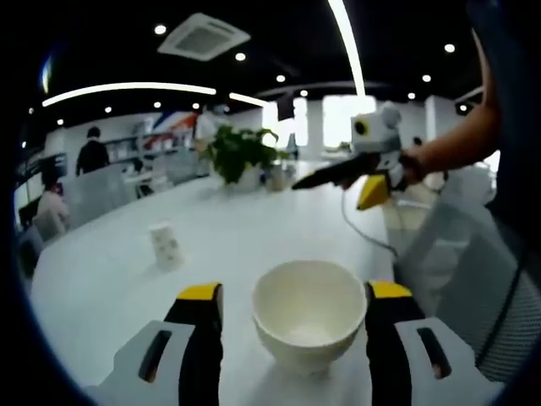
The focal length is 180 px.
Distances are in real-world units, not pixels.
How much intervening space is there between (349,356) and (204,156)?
82.3 centimetres

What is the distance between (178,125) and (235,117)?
2489 millimetres

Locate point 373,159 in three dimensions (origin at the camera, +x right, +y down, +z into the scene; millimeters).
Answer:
(138, -79, 261)

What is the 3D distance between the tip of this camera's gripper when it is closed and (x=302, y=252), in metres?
0.221

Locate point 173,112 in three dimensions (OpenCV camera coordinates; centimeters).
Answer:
(-363.6, -304.6, 425.9)

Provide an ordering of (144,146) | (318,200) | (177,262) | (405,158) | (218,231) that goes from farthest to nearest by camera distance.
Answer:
(144,146)
(318,200)
(218,231)
(177,262)
(405,158)

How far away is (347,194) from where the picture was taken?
690 mm

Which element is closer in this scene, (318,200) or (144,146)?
(318,200)

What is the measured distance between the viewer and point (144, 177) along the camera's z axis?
2072 mm

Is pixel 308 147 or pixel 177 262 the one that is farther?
pixel 308 147

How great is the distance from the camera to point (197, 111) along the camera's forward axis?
5.060 metres

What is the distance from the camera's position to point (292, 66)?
3.220 meters

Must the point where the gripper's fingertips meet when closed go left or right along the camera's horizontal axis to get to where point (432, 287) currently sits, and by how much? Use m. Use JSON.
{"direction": "right", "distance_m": 0.202}

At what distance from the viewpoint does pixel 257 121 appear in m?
5.991

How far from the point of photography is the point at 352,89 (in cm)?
428.1

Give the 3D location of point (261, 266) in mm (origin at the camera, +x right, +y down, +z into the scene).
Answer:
(-47, 102, 306)

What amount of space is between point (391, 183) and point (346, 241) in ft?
0.689

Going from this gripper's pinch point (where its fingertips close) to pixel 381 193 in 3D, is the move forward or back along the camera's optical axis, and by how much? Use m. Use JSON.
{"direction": "forward", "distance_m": 0.047}

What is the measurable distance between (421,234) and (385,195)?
149mm

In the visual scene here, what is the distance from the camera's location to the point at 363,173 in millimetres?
284

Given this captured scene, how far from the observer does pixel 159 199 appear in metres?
0.777

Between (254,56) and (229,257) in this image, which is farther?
(254,56)

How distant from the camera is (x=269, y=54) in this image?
8.572ft

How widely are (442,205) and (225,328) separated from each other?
1.201 feet

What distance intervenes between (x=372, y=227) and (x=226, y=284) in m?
0.356

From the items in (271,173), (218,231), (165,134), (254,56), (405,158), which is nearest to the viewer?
(405,158)

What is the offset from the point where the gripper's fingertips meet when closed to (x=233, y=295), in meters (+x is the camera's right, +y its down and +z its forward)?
(-0.078, 0.079, 0.112)
